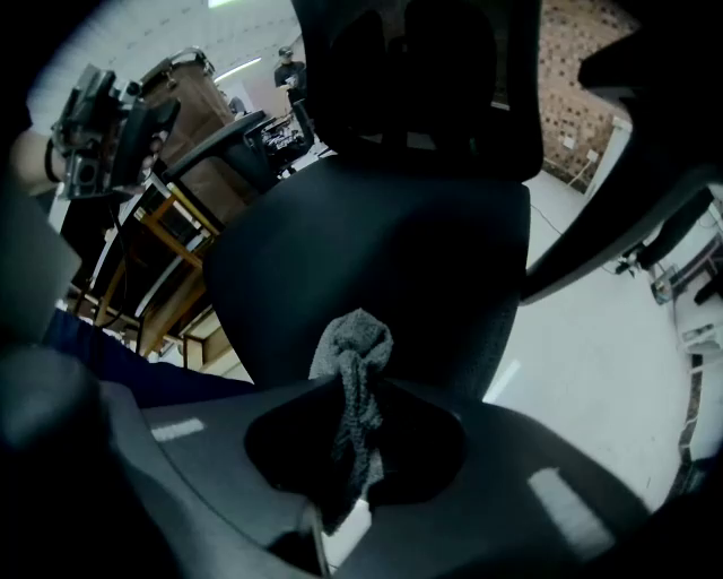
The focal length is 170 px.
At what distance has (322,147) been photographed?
1852mm

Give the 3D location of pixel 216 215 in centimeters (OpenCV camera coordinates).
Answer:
(-54.9, -27.7, 49.7)

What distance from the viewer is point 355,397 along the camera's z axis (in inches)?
3.48

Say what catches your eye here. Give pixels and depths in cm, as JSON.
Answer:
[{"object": "grey cloth", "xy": [353, 372], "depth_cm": 9.4}]

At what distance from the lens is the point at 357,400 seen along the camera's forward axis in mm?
89

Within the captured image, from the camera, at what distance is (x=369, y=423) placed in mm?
84

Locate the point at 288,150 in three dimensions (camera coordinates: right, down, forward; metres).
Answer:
(-0.479, -0.900, 0.883)

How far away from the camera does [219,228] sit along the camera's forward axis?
20.45 inches

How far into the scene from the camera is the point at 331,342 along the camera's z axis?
106 millimetres

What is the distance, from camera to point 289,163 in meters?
0.948

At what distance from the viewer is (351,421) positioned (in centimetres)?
8.4
